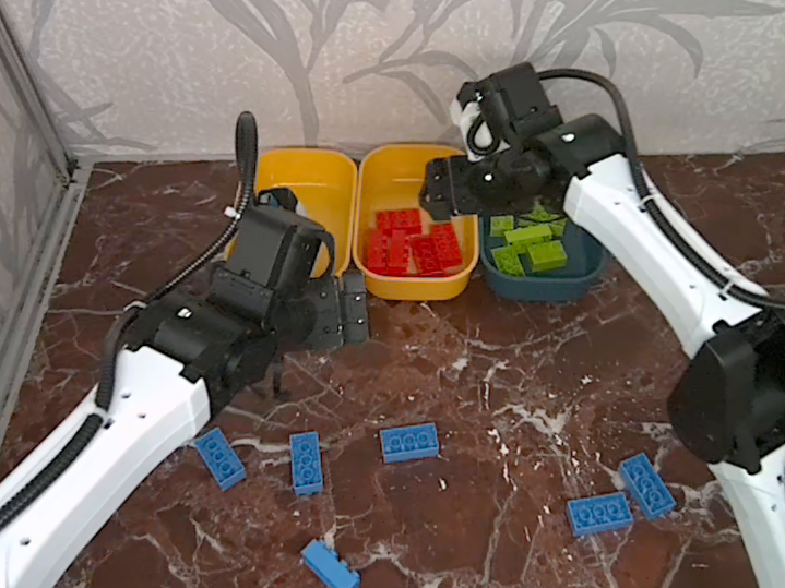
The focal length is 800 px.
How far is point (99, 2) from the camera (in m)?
1.06
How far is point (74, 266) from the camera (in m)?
1.11
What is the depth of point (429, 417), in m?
0.96
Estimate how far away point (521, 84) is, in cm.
75.9
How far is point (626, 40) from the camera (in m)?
1.12
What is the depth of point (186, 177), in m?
1.22
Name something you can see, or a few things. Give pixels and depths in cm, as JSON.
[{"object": "teal bin", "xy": [565, 285], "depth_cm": 107.7}]
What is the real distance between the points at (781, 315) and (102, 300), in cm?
83.7
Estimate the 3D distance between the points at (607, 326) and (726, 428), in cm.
44.4
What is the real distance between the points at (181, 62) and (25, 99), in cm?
22.4
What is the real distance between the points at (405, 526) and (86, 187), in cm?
70.2
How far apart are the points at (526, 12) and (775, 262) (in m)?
0.49
